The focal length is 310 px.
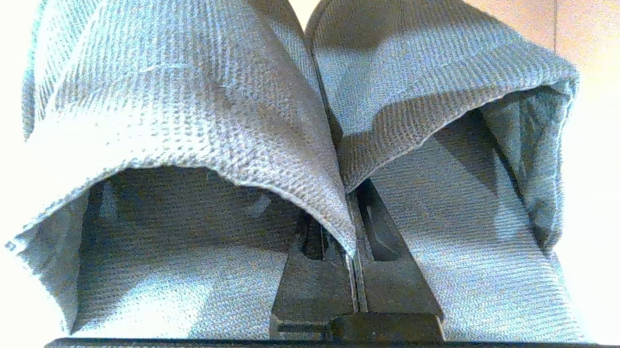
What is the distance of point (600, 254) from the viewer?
36.5 centimetres

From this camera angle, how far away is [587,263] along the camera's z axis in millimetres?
367
